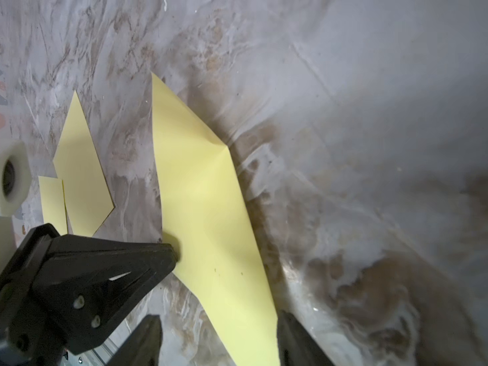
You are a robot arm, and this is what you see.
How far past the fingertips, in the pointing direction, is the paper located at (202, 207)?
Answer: Around 63 millimetres to go.
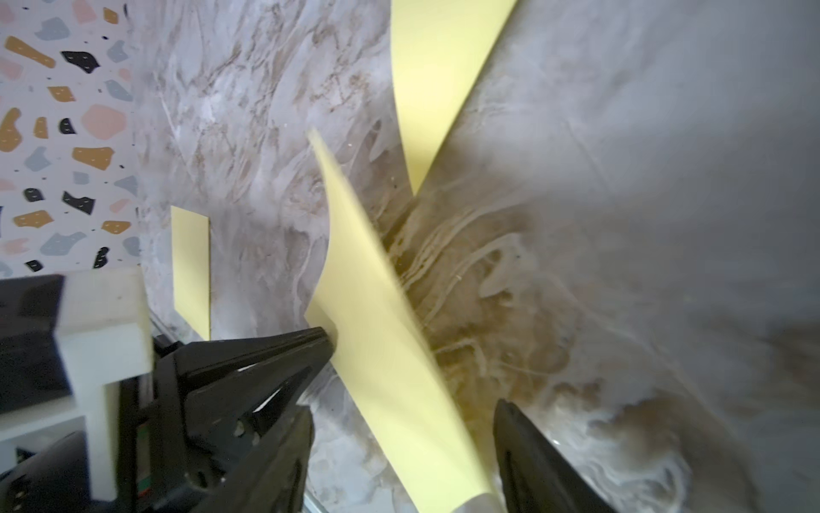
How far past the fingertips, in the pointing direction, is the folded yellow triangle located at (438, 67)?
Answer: Around 80 millimetres to go.
